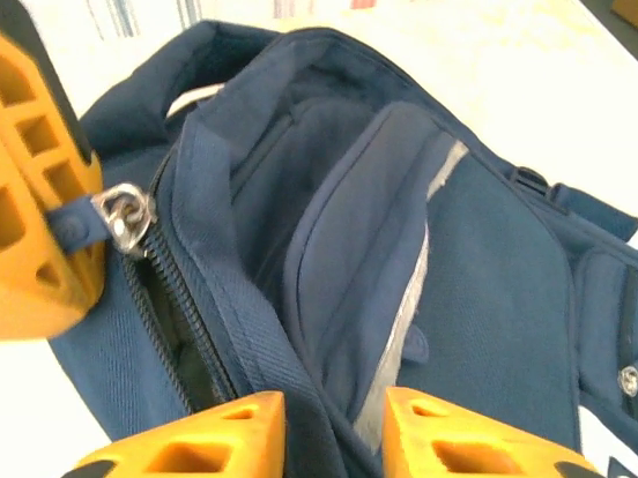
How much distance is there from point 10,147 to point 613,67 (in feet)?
1.994

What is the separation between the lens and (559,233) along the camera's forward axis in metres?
0.313

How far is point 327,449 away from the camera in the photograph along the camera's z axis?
0.094 meters

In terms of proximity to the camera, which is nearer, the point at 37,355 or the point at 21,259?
the point at 21,259

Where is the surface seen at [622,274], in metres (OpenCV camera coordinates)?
(0.208, 0.024, 0.303)

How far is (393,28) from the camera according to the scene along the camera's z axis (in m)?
0.525

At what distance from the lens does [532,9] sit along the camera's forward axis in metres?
0.564

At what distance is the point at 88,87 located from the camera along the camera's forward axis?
451mm

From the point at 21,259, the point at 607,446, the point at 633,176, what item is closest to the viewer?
the point at 21,259

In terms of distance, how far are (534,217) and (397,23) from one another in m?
0.338

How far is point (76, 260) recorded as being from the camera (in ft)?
0.351

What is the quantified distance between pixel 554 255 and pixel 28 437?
356mm

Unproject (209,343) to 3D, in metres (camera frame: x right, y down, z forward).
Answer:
(-0.024, 0.023, 0.100)

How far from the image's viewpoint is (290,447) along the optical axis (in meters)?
0.093

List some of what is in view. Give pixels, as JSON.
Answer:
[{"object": "navy inner pocket", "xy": [358, 273]}]

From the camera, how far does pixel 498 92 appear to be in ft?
1.582

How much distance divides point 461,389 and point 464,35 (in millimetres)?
445

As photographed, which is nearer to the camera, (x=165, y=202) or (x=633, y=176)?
(x=165, y=202)
